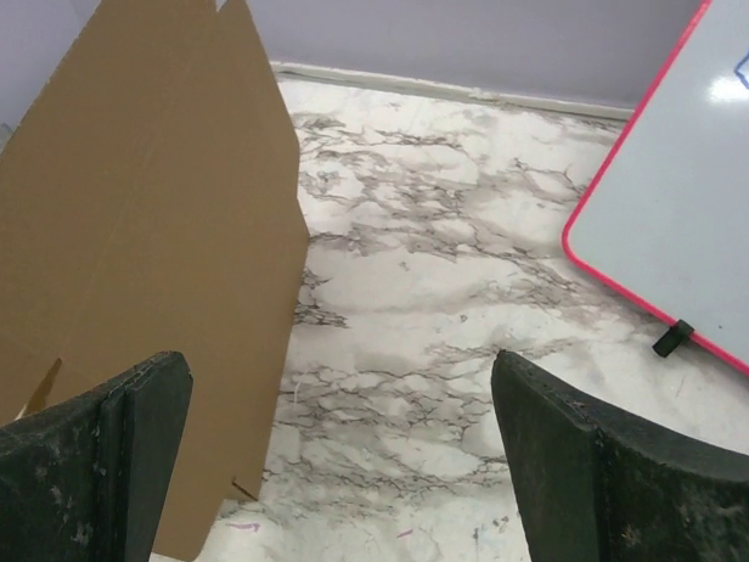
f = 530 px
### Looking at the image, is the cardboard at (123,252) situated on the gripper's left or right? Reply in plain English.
I'm going with left.

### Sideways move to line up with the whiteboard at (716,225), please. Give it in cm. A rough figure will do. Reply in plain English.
Roughly 27 centimeters to the right for the whiteboard.

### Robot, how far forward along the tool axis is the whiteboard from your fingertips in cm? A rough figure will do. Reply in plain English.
Something like 21 centimeters.

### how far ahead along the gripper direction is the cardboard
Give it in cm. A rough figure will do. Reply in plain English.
About 8 centimeters, forward only.

